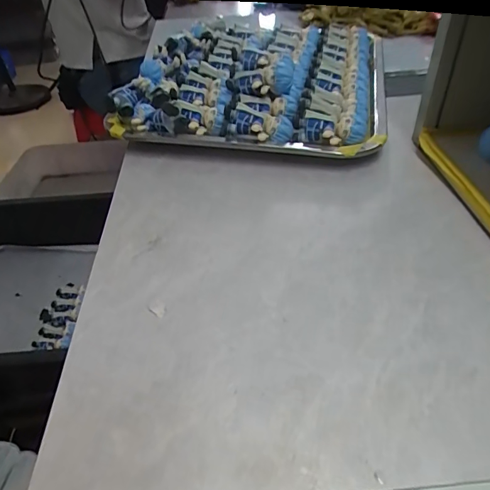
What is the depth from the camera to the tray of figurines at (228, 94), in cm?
45.0
